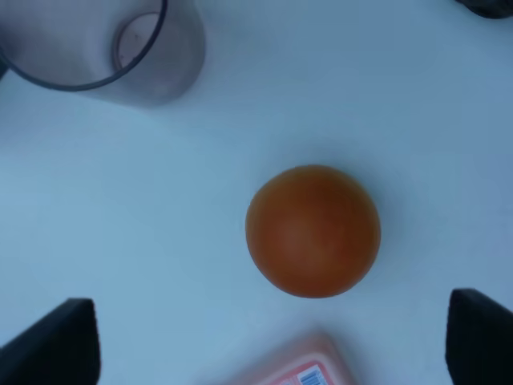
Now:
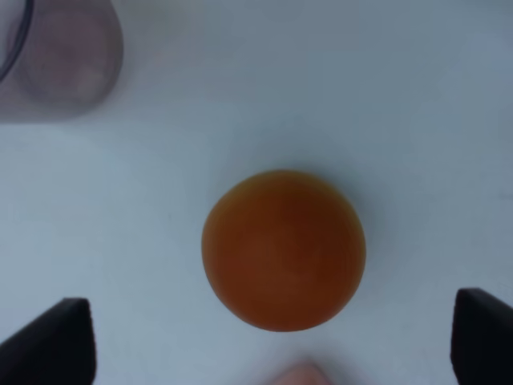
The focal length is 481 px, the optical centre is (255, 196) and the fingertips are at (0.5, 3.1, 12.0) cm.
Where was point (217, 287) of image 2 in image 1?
[256, 256]
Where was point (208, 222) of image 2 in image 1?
[253, 202]
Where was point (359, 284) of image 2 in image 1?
[369, 266]
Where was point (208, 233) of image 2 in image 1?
[252, 211]
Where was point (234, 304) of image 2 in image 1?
[268, 270]
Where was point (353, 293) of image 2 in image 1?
[366, 272]
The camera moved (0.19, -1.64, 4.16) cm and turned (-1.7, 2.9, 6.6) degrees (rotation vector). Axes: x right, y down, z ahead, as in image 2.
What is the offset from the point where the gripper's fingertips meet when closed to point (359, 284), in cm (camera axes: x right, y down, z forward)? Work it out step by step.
Match in image 1: (369, 266)
Lens distortion: small
Corrected for the turn = (369, 266) rotated by (1.7, -2.9, -6.6) degrees = (350, 239)
Parallax in y = 239 - 284 = -45 px
Pixels from centre = 239 - 196 = 43 px
Depth = (focal length × move down - pixels from centre × move ahead) / parallax = (481 × (-1.64) - 43 × 4.16) / (-45) = (-788.84 - 178.88) / (-45) = -967.72 / (-45) = 21.5 cm
Right of the camera = (x - centre x) × depth / focal length = (359 - 255) × 21.5 / 481 = 4.6 cm
Down from the camera = (y - centre y) × depth / focal length = (284 - 196) × 21.5 / 481 = 3.9 cm
From the fingertips = (right, down, depth) - fingertips = (4.6, 3.9, 21.5) - (0.5, 3.1, 12.0) = (4.1, 0.8, 9.5) cm
Is that point where the fingertips would close? no
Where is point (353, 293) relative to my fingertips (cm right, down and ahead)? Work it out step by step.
Match in image 1: (366, 272)
Lens distortion: small
Corrected for the turn = (366, 272) rotated by (1.7, -2.9, -6.6) degrees = (347, 245)
Parallax in y = 245 - 293 = -48 px
Pixels from centre = 245 - 196 = 49 px
Depth = (focal length × move down - pixels from centre × move ahead) / parallax = (481 × (-1.64) - 49 × 4.16) / (-48) = (-788.84 - 203.84) / (-48) = -992.68 / (-48) = 20.7 cm
Right of the camera = (x - centre x) × depth / focal length = (353 - 255) × 20.7 / 481 = 4.2 cm
Down from the camera = (y - centre y) × depth / focal length = (293 - 196) × 20.7 / 481 = 4.2 cm
From the fingertips = (right, down, depth) - fingertips = (4.2, 4.2, 20.7) - (0.5, 3.1, 12.0) = (3.7, 1.1, 8.7) cm
Is that point where the fingertips would close? no
